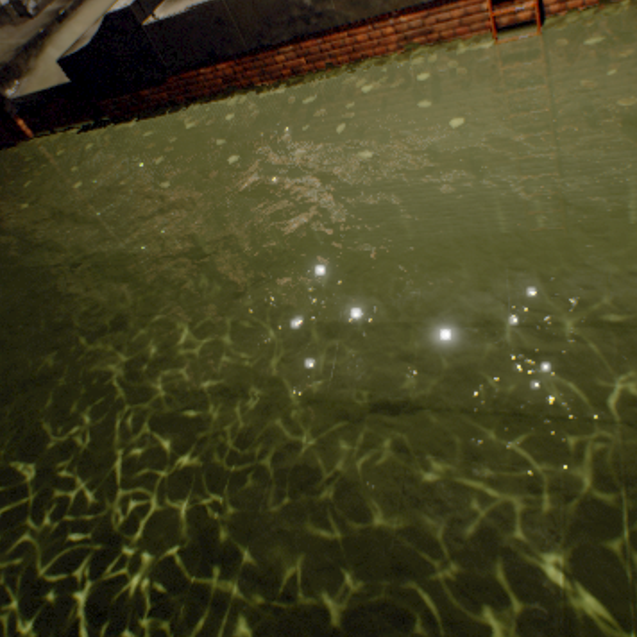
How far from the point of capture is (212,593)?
766 centimetres

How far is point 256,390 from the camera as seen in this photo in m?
9.25

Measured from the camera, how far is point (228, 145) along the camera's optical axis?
323 inches

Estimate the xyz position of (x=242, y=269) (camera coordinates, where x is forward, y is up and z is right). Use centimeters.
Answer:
(1028, 93, -139)

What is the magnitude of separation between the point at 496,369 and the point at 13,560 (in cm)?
800

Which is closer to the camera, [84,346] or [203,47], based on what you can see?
[203,47]

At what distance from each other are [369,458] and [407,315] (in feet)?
6.99

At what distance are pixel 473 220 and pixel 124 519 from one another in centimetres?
691

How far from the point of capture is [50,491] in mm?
9931

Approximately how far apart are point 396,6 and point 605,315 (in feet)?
15.2

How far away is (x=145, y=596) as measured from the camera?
8052 millimetres

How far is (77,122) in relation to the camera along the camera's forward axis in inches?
349

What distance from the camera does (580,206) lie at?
24.8 feet

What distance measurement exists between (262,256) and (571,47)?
18.8 ft

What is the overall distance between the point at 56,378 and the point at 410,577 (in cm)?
773

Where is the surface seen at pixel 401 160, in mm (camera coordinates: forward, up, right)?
(7640, 2172, 1122)

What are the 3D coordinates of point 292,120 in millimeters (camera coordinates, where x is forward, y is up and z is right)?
(7542, 2711, -358)

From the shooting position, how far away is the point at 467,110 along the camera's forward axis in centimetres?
677

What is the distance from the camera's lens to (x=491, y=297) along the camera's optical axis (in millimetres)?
8267

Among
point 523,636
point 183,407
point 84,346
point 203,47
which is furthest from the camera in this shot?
point 84,346

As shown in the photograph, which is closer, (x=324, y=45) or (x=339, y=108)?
(x=324, y=45)

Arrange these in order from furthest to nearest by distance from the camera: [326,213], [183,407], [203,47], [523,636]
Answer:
[183,407] > [326,213] > [203,47] > [523,636]
